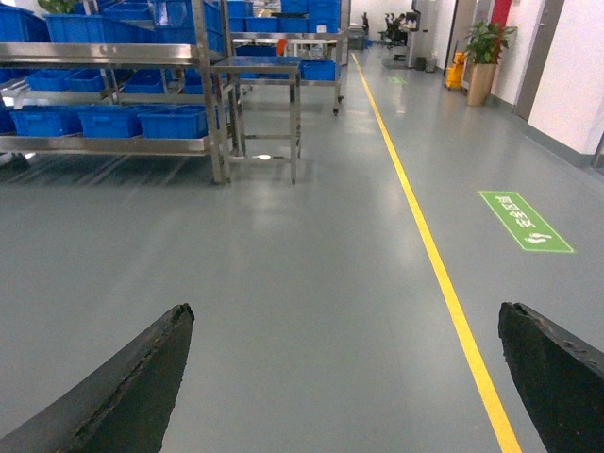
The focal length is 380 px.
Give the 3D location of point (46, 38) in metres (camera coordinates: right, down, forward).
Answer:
(-1.632, -1.237, 2.373)

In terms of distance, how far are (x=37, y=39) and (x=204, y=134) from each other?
110.2 cm

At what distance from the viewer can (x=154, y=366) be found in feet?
0.261

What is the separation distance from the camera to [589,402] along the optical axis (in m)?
0.072

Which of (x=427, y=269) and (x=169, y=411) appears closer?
(x=169, y=411)

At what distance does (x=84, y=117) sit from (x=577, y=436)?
2.884 m

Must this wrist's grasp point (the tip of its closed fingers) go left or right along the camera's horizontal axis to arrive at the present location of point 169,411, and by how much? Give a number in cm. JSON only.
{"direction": "left", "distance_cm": 4.2}

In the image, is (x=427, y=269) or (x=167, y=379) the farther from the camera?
(x=427, y=269)

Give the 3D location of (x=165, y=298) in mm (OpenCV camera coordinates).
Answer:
(-611, 274, 1635)

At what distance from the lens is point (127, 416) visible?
0.072 meters

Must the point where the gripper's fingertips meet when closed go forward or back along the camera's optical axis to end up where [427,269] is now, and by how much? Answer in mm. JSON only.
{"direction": "forward", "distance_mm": 1729}

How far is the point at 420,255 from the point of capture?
1.930 meters

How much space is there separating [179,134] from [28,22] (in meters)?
1.046

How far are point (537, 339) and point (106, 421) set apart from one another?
0.292 ft

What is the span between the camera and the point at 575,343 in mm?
86

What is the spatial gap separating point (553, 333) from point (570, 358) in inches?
0.42

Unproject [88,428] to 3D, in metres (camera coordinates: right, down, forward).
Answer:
(-0.036, 0.032, 0.062)

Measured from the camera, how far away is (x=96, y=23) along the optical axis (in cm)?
215.3

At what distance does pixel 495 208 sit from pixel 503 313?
8.517 ft

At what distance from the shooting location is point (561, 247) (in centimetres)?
201.4

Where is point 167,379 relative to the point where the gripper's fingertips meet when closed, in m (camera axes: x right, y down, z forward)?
(-0.041, 0.010, -0.015)

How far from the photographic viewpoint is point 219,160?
8.553 feet

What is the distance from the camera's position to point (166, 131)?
2.398 metres

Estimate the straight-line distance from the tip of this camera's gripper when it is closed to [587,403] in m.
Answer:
0.054
